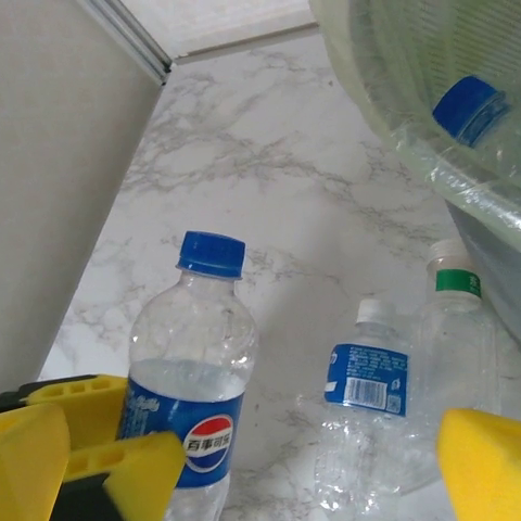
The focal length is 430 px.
If the picture were gradually cropped from its right side, which of the blue-labelled bottle seen at (x=365, y=380) or the green-banded bottle seen at (x=457, y=315) would survive longer?
The blue-labelled bottle
Which edge of the photo, left or right, is the green-banded bottle seen at (x=457, y=315) nearer to?
Right
Tapping the blue-labelled bottle seen at (x=365, y=380) on its right edge sends it which way, away from the centre or toward the centre of the image?
Toward the centre
